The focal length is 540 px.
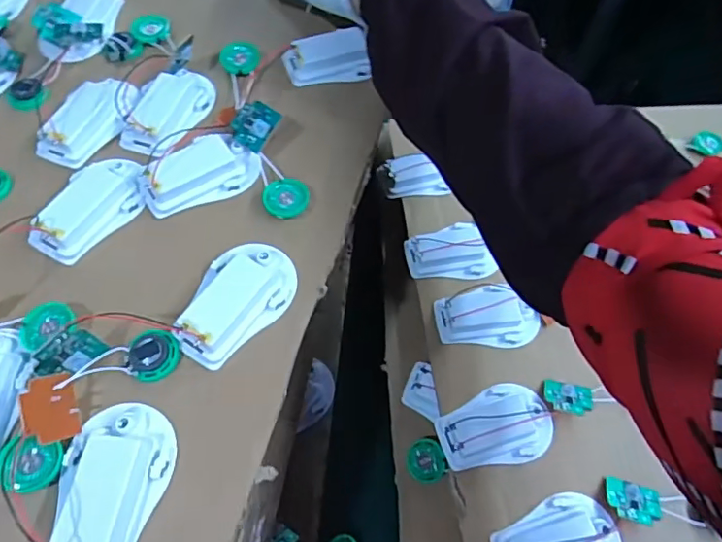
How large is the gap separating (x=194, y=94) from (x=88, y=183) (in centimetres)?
10.0

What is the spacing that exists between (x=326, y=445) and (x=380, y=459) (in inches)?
1.70

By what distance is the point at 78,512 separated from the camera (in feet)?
0.830

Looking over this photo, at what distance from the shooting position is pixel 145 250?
345 mm

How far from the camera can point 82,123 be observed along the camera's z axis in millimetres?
360

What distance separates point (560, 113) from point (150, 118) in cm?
26.5

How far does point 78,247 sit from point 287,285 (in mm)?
131

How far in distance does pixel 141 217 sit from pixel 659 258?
29.4 cm

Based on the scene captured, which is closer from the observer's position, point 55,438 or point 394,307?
point 55,438

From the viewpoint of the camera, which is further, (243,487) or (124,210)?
(124,210)

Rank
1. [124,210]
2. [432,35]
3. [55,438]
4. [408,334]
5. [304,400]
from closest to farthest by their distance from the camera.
[55,438] < [432,35] < [124,210] < [304,400] < [408,334]

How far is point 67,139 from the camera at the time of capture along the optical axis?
0.354 metres

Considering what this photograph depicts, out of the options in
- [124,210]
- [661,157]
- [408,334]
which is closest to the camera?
[661,157]

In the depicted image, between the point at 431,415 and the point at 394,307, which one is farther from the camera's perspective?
the point at 394,307

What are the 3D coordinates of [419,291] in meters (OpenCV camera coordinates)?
(0.048, 0.017, 0.446)

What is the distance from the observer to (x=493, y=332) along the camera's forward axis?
0.419 m

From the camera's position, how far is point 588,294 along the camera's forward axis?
24.3 cm

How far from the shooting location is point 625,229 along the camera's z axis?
0.236 meters

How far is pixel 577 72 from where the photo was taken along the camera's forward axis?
4.731 feet

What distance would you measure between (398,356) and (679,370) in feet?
0.812

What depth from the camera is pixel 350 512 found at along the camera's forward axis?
1.331 ft

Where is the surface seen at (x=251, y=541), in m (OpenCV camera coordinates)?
(-0.059, 0.146, 0.301)

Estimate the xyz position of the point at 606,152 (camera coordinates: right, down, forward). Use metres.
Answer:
(0.109, -0.053, 0.241)
